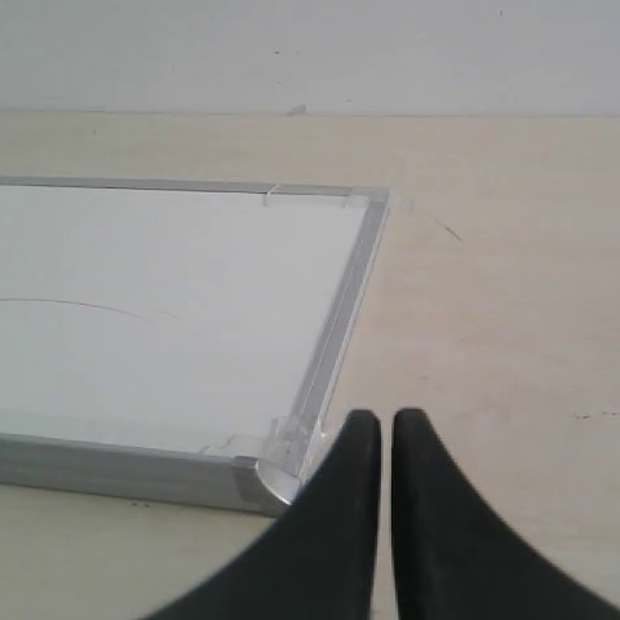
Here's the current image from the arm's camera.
Which direction, right or left, would you tug the whiteboard at 150,310 to get it nearer the middle of the image?
right
If you stood beside the camera facing the same way as the lens, which side is the whiteboard at 150,310 on, right or left?
left
